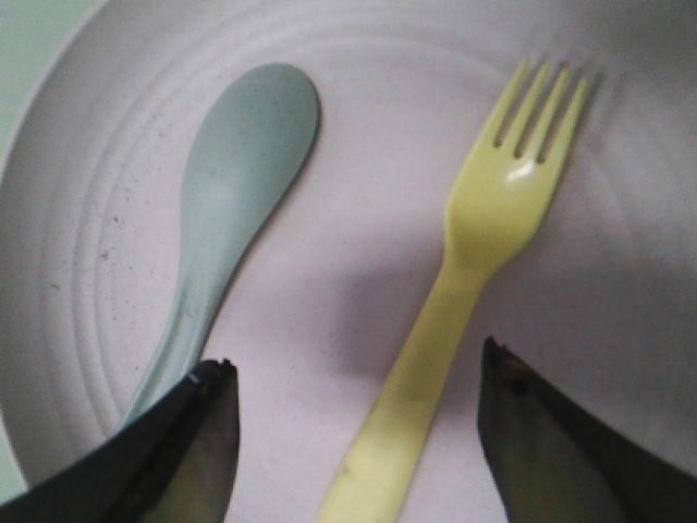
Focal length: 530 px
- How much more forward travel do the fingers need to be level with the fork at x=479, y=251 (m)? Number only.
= 0.045
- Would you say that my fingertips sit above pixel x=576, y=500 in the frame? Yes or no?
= Yes.
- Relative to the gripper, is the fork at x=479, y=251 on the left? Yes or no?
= No.
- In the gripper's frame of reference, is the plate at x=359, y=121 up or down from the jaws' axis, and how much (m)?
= 0.050 up
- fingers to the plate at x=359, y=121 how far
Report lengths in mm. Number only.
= 86
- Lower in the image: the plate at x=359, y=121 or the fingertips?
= The fingertips.
